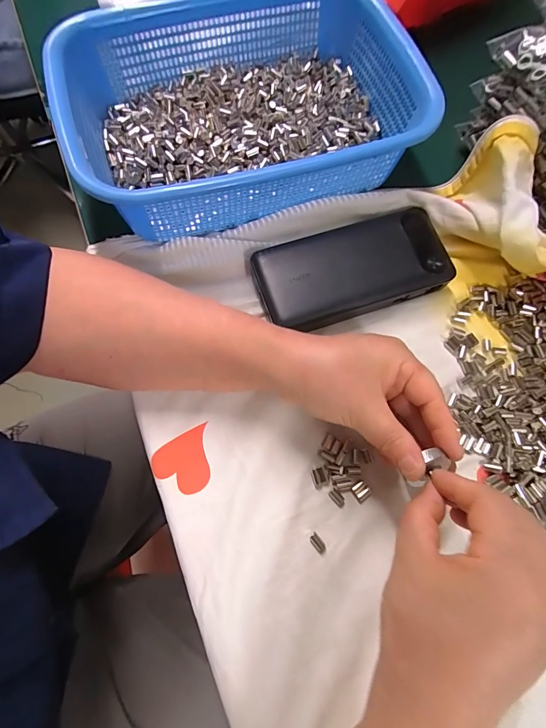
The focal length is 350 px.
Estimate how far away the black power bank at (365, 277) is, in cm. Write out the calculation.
Edge pixels: (258, 297), (443, 244)
True span ≈ 15.8 cm
Apparent span = √((443 − 258)² + (297 − 244)²) = 192 px
Distance = focal length × true span ÷ apparent span = 350 × 15.8 ÷ 192 = 28.8 cm
